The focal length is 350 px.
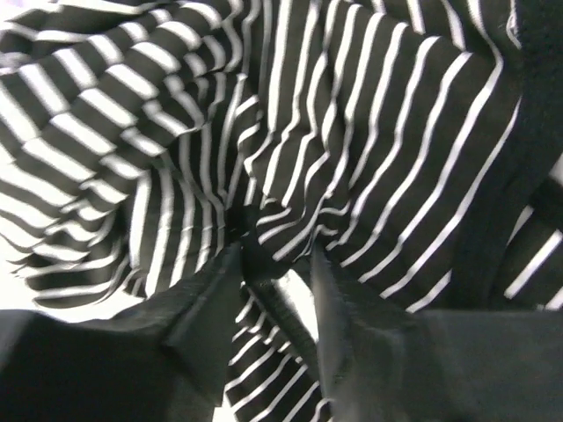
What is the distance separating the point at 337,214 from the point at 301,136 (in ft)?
0.100

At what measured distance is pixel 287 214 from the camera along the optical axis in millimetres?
132

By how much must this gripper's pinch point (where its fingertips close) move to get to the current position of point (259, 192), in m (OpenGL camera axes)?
(-0.007, 0.025, 0.008)

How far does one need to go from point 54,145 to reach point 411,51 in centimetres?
10.4

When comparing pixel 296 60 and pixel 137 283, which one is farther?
pixel 137 283

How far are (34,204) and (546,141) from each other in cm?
13.8

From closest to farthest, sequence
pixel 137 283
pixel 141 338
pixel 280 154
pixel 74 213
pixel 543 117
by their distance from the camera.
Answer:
pixel 141 338 → pixel 543 117 → pixel 74 213 → pixel 280 154 → pixel 137 283

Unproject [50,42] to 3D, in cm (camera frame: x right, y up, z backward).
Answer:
(-6.8, 4.7, -9.7)

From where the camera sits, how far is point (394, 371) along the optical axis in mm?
42

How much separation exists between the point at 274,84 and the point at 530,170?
0.082m

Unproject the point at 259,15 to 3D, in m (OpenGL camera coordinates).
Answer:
(-0.010, 0.065, -0.114)

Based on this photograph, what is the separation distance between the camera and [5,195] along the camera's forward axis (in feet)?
0.320

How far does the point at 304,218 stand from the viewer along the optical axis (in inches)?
5.02

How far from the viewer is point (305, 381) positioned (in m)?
0.157

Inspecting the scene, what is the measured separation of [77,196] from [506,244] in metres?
0.124

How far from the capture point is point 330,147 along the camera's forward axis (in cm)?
11.7

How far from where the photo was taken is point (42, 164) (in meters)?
0.096

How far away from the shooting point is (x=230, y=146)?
0.132 metres

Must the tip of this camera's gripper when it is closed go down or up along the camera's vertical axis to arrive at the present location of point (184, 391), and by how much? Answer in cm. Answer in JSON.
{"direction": "down", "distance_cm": 1.8}

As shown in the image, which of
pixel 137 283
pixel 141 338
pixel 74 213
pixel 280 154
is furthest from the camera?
pixel 137 283

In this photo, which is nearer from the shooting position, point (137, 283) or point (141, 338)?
point (141, 338)

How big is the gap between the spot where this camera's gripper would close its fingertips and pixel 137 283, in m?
0.071

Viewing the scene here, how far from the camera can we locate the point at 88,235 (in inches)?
4.53

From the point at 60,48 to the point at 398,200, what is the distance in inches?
4.28

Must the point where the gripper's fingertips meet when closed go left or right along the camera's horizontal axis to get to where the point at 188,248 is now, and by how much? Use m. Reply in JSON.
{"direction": "left", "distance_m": 0.034}

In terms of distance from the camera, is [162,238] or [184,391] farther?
[162,238]

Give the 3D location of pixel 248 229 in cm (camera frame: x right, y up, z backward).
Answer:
(-1.7, -0.8, -14.5)
